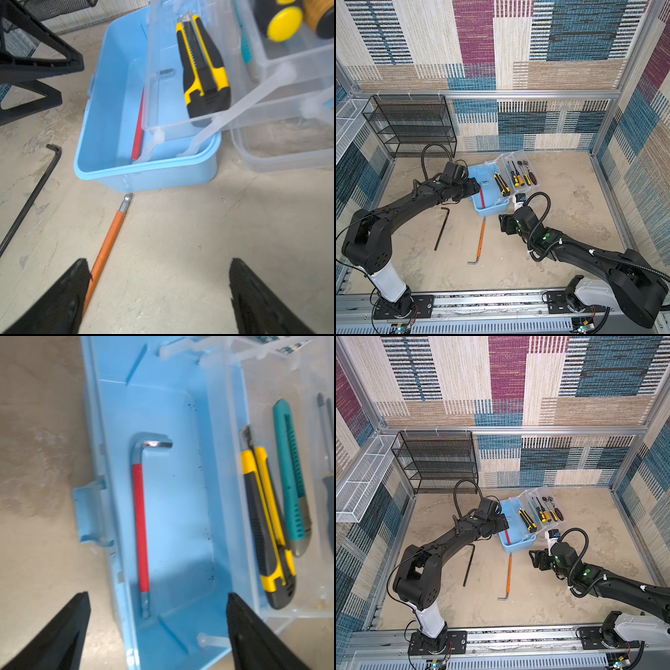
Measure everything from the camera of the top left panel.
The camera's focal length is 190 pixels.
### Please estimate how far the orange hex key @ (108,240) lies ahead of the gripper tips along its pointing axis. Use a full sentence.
The gripper's remaining advance to be level with the orange hex key @ (108,240) is 10.4 cm.

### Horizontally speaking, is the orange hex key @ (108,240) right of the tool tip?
No.

